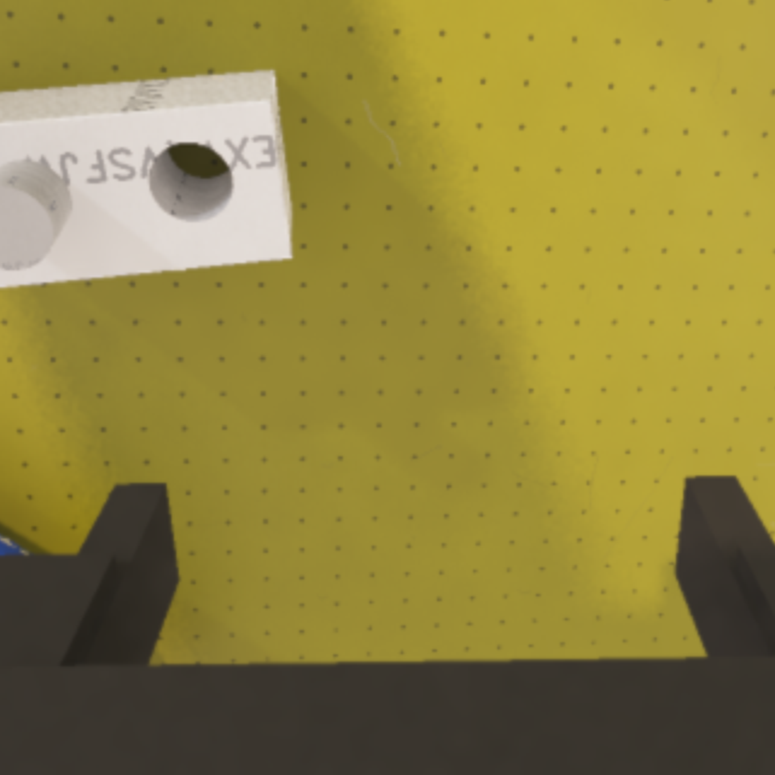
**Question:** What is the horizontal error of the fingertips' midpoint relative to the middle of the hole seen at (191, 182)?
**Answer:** 4 centimeters.

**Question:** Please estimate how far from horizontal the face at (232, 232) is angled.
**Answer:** 0°.

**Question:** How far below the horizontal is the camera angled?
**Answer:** 60°.

